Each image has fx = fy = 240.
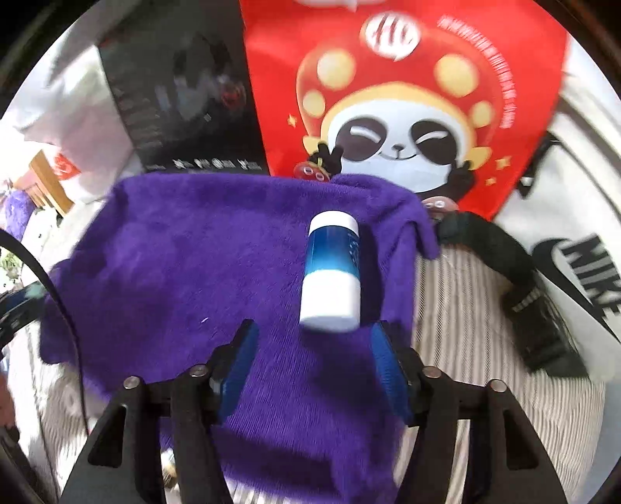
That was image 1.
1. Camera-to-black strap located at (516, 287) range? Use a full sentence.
The distance from the camera to the black strap located at (516, 287) is 14.5 cm.
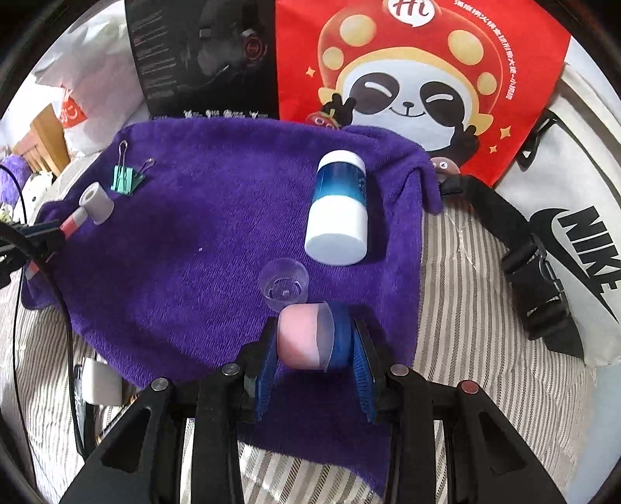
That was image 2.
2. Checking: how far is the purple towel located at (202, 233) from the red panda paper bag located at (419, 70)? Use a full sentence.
As the crow flies, the purple towel located at (202, 233) to the red panda paper bag located at (419, 70) is 20.1 cm.
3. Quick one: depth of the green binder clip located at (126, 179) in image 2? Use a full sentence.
The green binder clip located at (126, 179) in image 2 appears at a camera distance of 16.8 cm.
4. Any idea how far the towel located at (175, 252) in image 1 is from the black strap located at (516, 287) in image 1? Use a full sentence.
The distance from the towel located at (175, 252) in image 1 to the black strap located at (516, 287) in image 1 is 30.0 cm.
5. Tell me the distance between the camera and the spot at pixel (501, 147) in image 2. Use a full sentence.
The camera is separated from the spot at pixel (501, 147) in image 2 by 14.3 cm.
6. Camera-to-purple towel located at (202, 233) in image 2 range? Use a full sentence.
Looking through the camera, the purple towel located at (202, 233) in image 2 is about 15.7 cm away.
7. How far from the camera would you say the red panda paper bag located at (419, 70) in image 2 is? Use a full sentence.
Judging by eye, the red panda paper bag located at (419, 70) in image 2 is 11.9 cm from the camera.
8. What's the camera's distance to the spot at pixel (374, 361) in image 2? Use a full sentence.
The spot at pixel (374, 361) in image 2 is at a depth of 8.0 cm.
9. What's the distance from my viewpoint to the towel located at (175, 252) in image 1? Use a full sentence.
The towel located at (175, 252) in image 1 is at a depth of 19.0 cm.
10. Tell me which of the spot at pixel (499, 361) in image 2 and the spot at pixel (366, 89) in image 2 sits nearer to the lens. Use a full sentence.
Depth-wise, of the spot at pixel (499, 361) in image 2 and the spot at pixel (366, 89) in image 2, the nearer is the spot at pixel (499, 361) in image 2.
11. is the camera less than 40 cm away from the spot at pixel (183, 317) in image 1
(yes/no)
Yes.
